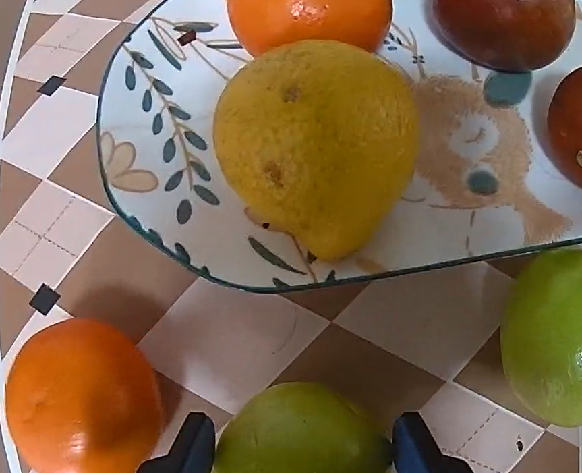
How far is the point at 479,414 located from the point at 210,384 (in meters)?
0.107

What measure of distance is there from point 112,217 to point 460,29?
16.6 cm

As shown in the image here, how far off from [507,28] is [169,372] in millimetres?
189

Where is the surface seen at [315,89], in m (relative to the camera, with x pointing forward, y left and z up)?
(0.100, -0.006, 0.037)

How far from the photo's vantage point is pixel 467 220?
0.466ft

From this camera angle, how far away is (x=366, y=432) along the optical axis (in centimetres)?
10.7

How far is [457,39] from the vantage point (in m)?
0.152

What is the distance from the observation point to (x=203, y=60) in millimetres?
174

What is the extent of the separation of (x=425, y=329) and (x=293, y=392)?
6.1cm

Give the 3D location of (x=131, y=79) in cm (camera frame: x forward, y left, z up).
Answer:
(16.1, 6.7, 7.0)

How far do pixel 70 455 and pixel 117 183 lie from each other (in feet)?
0.310

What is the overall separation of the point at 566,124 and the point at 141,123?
0.165 meters

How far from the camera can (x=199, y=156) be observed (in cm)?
16.3

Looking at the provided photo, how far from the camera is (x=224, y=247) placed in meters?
0.141

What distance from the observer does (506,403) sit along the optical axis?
139 millimetres

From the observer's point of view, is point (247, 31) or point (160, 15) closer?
point (247, 31)

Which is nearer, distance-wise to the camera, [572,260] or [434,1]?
[572,260]

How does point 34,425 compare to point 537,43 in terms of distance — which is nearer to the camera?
point 34,425

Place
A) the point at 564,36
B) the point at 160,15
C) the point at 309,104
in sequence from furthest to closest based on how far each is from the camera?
the point at 160,15
the point at 564,36
the point at 309,104

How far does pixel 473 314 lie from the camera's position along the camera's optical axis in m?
0.149

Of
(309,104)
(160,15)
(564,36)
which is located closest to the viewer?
(309,104)

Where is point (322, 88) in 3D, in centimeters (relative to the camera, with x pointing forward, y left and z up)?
(10.0, -0.8, 3.8)

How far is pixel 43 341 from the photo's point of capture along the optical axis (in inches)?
4.44
